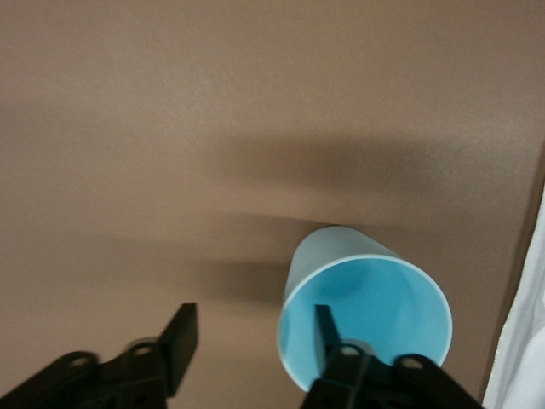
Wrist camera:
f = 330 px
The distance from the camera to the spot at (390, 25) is 19 centimetres.
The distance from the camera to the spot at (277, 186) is 21 centimetres.
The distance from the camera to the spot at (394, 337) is 18 centimetres.
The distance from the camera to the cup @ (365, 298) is 22 centimetres.
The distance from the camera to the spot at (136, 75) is 20 centimetres.
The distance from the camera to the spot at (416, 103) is 20 centimetres.
